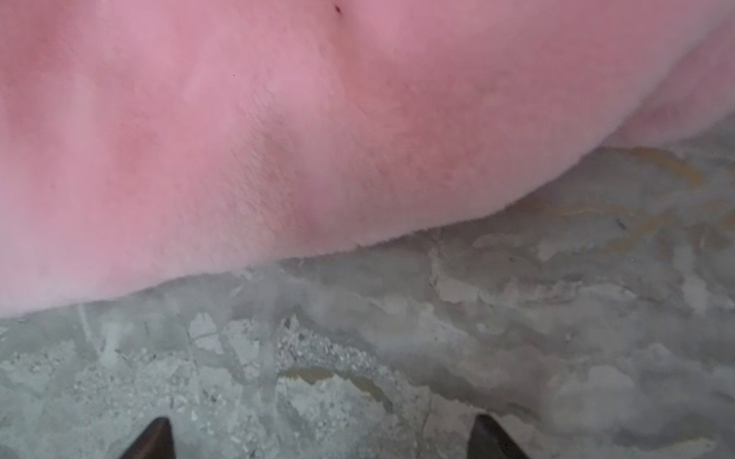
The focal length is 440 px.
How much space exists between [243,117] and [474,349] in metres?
0.091

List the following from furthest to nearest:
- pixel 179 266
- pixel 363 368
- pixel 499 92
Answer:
pixel 363 368 > pixel 179 266 > pixel 499 92

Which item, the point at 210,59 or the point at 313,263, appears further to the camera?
the point at 313,263

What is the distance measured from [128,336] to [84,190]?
3.03 inches

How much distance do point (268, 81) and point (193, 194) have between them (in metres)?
0.035

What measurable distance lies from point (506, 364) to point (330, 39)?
0.321 feet

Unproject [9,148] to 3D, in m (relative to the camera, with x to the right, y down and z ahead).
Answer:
(-0.104, -0.022, 0.116)

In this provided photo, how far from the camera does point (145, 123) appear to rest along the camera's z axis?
0.374 feet

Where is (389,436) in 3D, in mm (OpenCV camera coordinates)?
(6, 59, 141)

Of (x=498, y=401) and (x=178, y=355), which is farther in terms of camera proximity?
(x=178, y=355)

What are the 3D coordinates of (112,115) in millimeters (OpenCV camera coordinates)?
(-73, -30, 116)

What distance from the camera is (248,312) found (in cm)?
15.8

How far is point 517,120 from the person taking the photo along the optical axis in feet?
0.306

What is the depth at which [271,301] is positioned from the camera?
0.512ft

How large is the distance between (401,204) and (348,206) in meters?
0.014

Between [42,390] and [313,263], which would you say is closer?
[313,263]

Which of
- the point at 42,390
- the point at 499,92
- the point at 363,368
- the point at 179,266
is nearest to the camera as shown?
the point at 499,92

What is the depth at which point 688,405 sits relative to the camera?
0.122m

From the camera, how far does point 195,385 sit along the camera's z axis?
162 millimetres

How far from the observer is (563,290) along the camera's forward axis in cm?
13.2

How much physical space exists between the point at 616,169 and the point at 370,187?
0.238 ft

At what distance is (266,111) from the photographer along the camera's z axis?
0.346ft

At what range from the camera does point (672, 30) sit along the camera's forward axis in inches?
3.25
